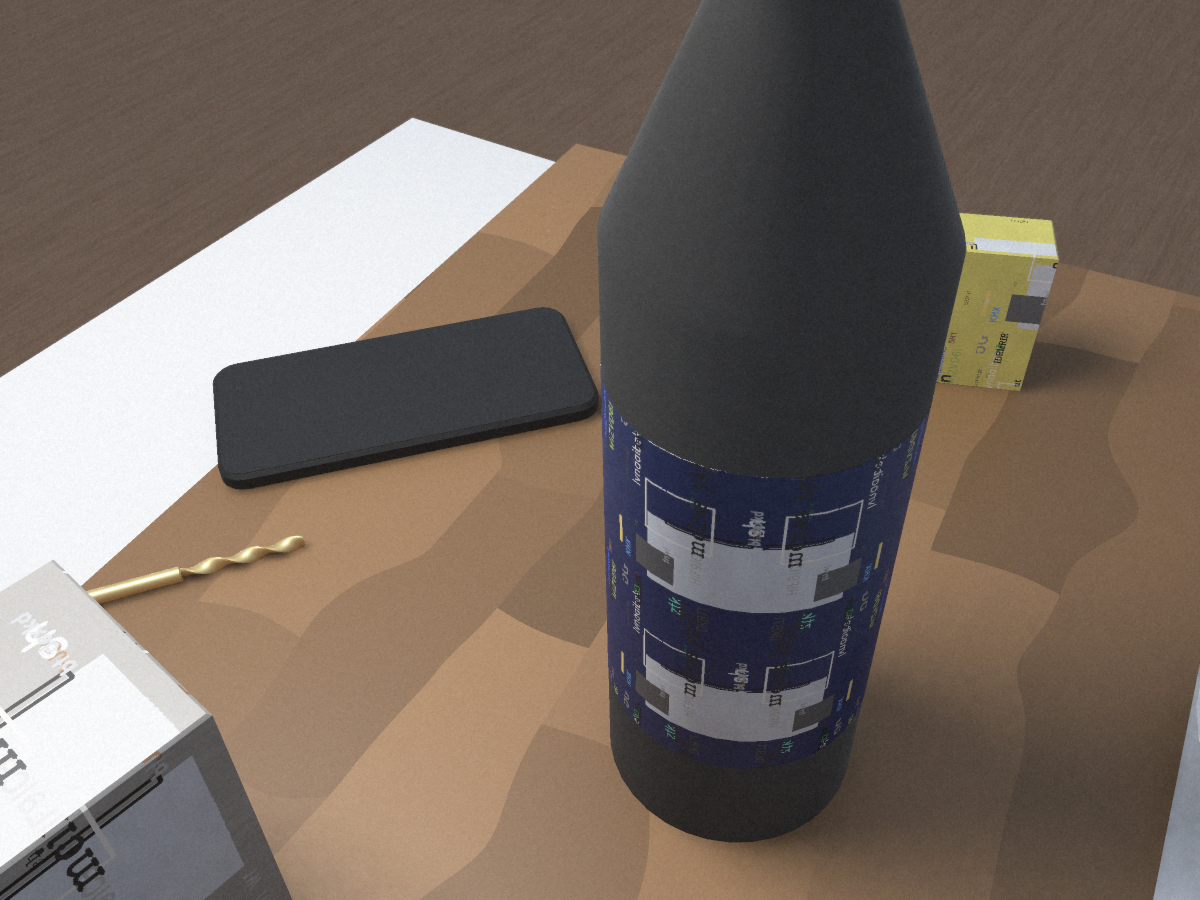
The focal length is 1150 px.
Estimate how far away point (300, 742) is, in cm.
36.7
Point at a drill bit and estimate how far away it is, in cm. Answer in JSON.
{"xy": [182, 573], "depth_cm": 41.5}
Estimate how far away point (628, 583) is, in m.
0.287
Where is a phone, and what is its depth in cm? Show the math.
Pixel: (398, 396)
Endpoints: (216, 431), (582, 358)
Span in pixels = sqrt((582 - 216)**2 + (431 - 358)**2) = 373 px
True span ~ 15.4 cm
Distance = focal length * true span / span in pixels = 1150 * 15.4 / 373 = 47.5 cm
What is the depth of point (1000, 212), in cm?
198.4
